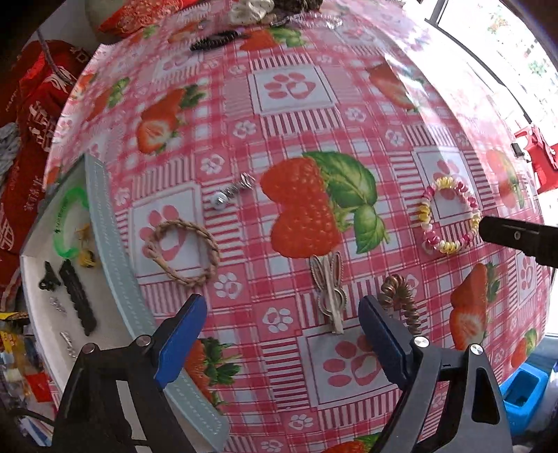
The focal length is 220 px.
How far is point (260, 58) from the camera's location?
178mm

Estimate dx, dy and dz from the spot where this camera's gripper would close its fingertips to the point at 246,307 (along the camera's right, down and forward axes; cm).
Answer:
(-2.4, 1.2, 0.9)

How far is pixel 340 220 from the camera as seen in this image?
0.477ft

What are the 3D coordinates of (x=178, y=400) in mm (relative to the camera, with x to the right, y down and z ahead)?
(-68, 106, 99)

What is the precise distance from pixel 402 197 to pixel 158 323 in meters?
0.215

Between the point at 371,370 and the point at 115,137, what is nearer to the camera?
the point at 371,370

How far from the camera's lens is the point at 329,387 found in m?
0.128

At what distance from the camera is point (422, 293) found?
134mm

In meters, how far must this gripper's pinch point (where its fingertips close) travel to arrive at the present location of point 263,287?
0.016

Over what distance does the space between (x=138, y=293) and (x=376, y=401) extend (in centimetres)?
20.8

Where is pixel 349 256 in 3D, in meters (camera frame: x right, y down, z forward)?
(0.046, 0.012, 0.141)

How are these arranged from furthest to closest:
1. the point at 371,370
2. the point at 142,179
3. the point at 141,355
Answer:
the point at 142,179
the point at 371,370
the point at 141,355

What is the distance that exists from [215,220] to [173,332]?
91mm

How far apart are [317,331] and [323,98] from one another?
0.633 ft

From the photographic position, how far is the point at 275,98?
0.544 ft

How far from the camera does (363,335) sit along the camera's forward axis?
133mm

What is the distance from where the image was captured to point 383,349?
2.97 inches

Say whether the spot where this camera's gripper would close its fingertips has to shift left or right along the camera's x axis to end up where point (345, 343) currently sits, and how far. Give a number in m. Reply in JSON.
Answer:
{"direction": "right", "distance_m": 0.045}

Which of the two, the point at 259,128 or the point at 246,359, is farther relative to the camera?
the point at 259,128

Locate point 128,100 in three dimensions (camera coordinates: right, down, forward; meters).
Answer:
(-0.199, -0.178, 0.182)

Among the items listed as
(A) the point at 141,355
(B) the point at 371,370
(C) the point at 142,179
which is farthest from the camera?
(C) the point at 142,179

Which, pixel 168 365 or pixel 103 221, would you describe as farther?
pixel 103 221

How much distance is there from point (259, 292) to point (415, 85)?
0.274m

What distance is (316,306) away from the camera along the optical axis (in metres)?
0.138

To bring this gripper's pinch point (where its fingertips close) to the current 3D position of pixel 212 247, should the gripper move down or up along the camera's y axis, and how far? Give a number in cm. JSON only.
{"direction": "up", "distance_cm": 2.9}

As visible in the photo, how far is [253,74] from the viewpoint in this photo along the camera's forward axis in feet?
0.569

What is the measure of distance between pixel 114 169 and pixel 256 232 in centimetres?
17.1
